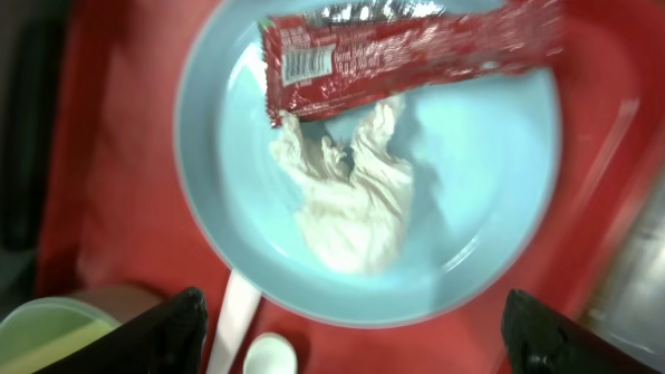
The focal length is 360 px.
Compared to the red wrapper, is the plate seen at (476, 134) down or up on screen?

down

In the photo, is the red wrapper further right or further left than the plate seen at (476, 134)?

left

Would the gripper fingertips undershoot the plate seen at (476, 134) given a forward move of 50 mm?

yes

